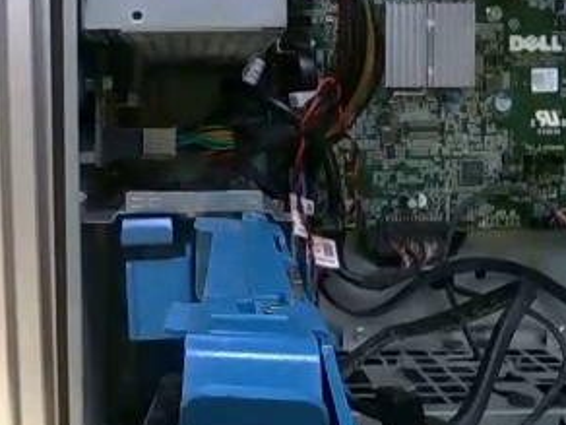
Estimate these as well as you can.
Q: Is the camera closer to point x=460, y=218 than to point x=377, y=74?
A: no
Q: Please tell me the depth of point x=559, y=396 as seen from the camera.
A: 34.5 cm
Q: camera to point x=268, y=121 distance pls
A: 33.5 cm
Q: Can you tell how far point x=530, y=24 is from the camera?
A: 39.2 cm
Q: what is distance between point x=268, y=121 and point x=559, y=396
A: 16.9 cm
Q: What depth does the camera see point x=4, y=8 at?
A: 37.4 cm
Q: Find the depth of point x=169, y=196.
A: 24.4 cm
